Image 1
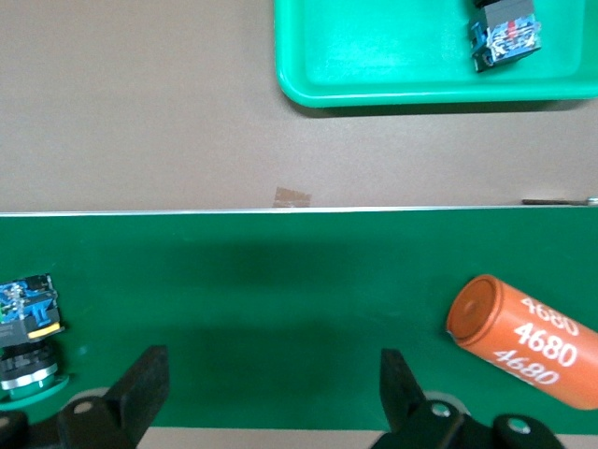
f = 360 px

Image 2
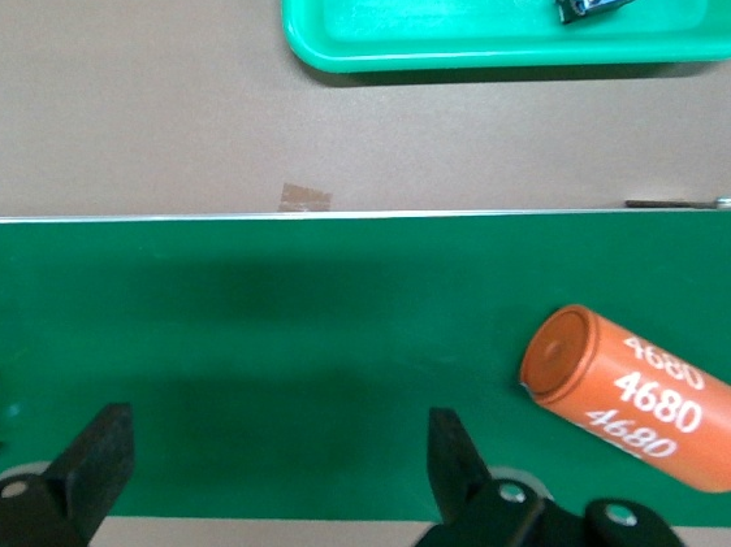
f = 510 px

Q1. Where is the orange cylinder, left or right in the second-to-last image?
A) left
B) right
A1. B)

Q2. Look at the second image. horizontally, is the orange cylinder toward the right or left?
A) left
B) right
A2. B)

